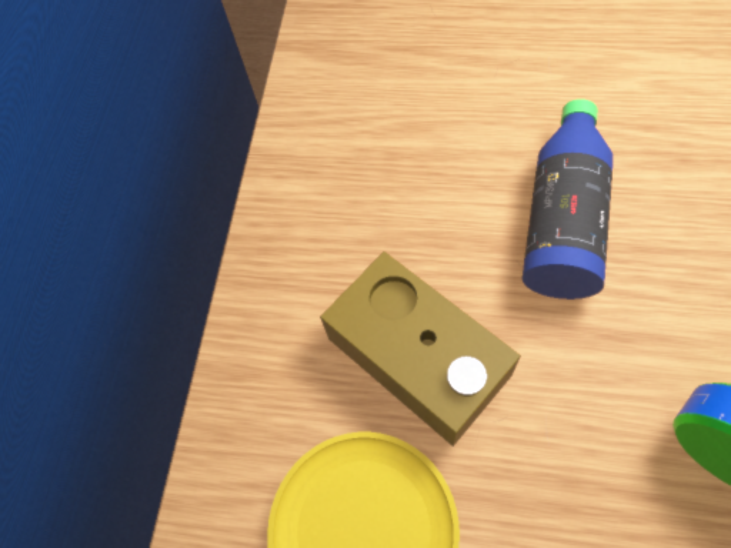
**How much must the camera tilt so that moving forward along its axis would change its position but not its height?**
64°

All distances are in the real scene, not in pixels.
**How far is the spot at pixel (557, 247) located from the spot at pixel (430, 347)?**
0.120 meters

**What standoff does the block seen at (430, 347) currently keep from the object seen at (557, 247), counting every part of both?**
0.059 meters

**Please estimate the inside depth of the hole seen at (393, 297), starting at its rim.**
0.010 meters

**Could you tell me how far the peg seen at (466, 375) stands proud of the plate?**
0.008 meters

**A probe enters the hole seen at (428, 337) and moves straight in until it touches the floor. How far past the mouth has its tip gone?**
0.021 meters

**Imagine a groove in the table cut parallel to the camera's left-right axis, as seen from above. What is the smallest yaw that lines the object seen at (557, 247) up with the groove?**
77°

